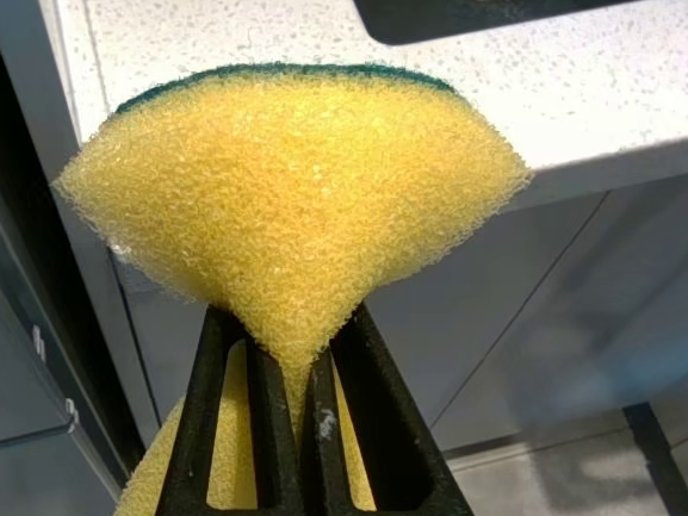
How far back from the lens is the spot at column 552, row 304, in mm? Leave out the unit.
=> 662
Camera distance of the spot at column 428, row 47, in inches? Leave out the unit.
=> 18.0
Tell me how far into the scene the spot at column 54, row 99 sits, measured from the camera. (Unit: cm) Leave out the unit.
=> 28.0
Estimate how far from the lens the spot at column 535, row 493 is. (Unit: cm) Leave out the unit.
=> 120.5
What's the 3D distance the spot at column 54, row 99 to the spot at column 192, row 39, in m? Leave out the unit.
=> 0.138
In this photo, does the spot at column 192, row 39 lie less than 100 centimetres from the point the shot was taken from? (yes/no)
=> Yes.
